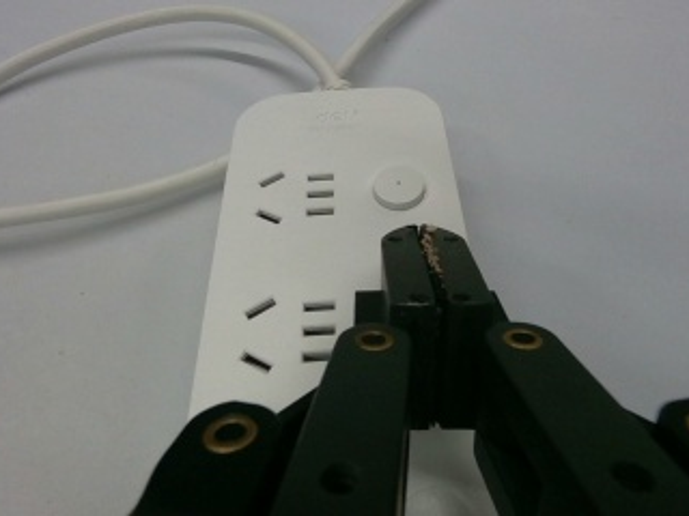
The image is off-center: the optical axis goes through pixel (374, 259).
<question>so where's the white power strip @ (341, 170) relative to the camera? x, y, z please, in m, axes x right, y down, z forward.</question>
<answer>(-0.009, -0.025, 0.130)</answer>
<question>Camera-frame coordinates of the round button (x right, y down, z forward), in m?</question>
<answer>(0.007, -0.019, 0.123)</answer>
